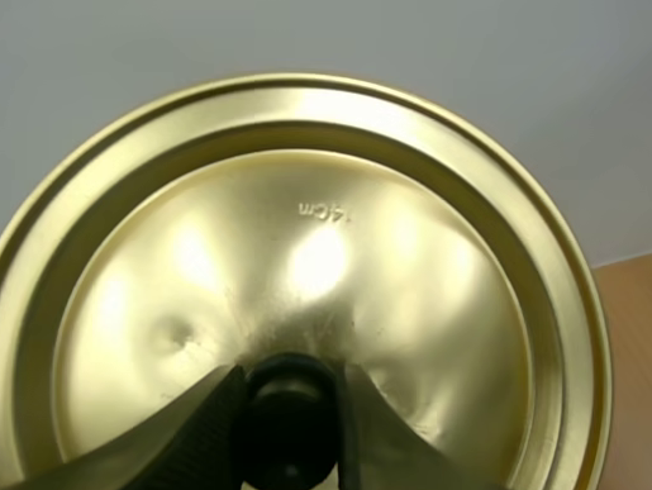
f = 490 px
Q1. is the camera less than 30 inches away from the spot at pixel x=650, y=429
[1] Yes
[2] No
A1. 1

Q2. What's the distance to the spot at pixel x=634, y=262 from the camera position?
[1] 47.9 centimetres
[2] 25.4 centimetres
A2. 1

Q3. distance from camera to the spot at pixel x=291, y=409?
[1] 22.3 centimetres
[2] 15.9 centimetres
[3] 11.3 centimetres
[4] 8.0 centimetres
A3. 3

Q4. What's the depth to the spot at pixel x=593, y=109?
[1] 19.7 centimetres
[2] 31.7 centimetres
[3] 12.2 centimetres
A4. 2

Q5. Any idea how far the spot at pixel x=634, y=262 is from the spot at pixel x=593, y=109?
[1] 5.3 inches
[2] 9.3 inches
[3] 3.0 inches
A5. 2

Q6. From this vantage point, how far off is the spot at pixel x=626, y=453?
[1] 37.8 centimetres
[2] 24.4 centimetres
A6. 1

